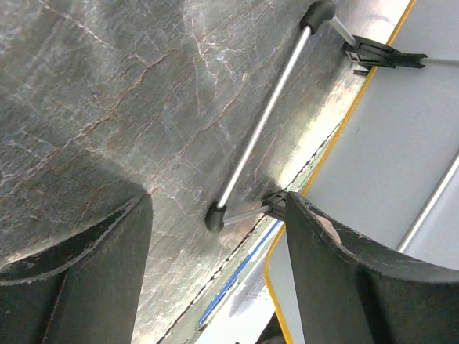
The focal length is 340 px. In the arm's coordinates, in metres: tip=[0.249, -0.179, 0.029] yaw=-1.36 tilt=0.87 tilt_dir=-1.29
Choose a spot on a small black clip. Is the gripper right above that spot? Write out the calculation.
Small black clip: pixel (370, 53)
Going straight down, the gripper lands at: (175, 171)
Offset right in the picture: about 0.203 m
Offset up in the picture: about -0.024 m (measured parallel to the ground, though from here the point appears above the landing spot)
Picture right, in the arm's axes = (cos(yaw), sin(yaw)) = (cos(-1.36), sin(-1.36)) = (0.209, -0.978)
Picture up, in the arm's axes = (-sin(yaw), cos(yaw)) = (0.978, 0.209)
Move = offset right * picture right + offset up * picture up = 0.203 * (0.209, -0.978) + (-0.024) * (0.978, 0.209) = (0.019, -0.204) m
Goal = tip + move = (0.249, -0.179) + (0.019, -0.204) = (0.268, -0.383) m
Distance to move = sqrt(0.019^2 + (-0.204)^2) = 0.205 m
Lined up (within 0.02 m)? 0.205 >= 0.02, so no
